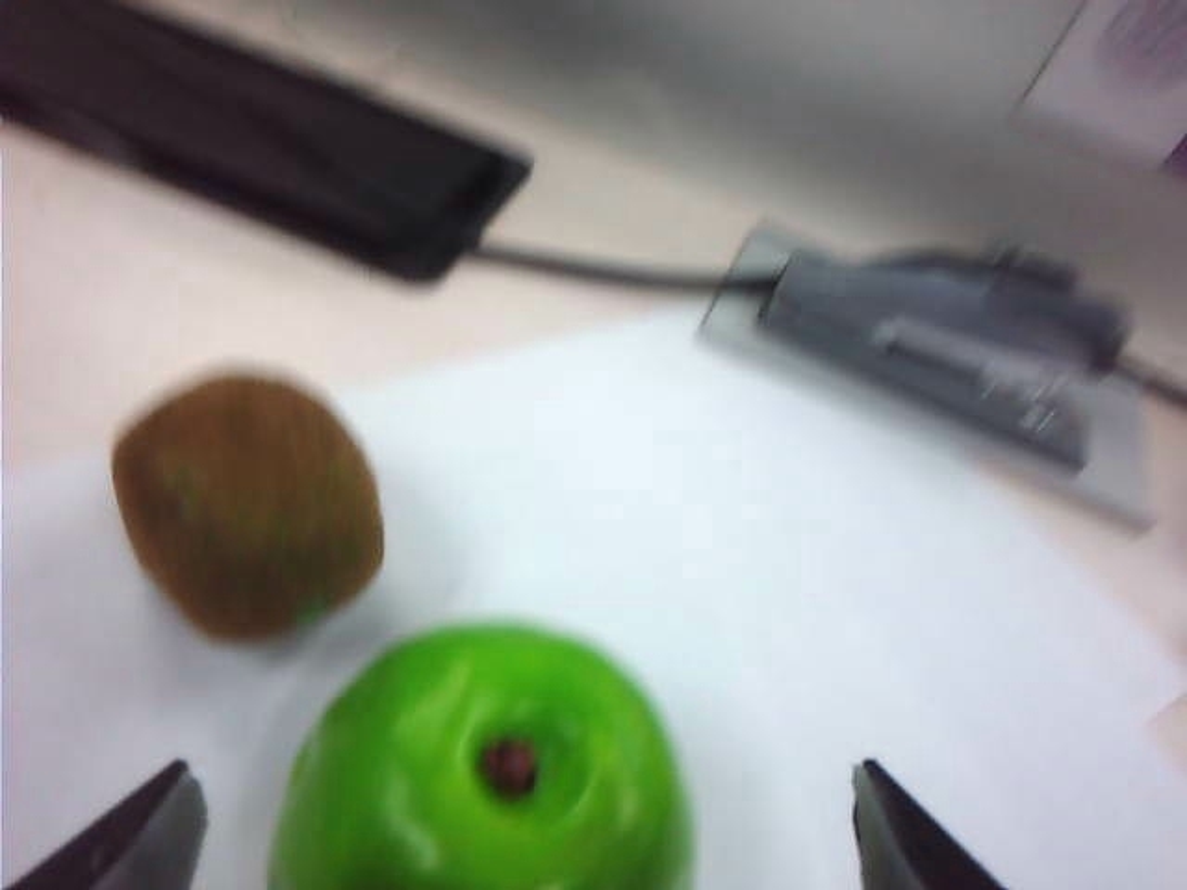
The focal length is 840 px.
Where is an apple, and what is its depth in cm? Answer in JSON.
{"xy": [485, 770], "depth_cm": 13.5}
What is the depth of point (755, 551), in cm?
26.9
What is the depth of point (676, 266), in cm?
36.3
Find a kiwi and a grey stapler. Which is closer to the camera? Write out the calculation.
Kiwi: pixel (245, 499), depth ≈ 18.7 cm
Grey stapler: pixel (963, 351), depth ≈ 32.2 cm
Compare the depths: 18.7 < 32.2
Closer to the camera: kiwi
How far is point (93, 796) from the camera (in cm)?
18.2
